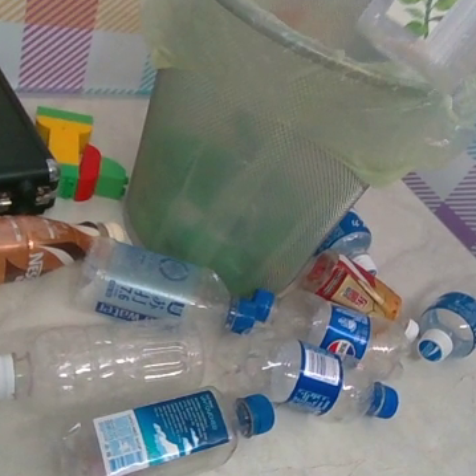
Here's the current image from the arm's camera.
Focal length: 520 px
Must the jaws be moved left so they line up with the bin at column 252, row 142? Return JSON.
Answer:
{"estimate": false}
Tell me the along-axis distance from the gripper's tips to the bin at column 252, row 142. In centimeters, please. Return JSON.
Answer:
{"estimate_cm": 31.2}
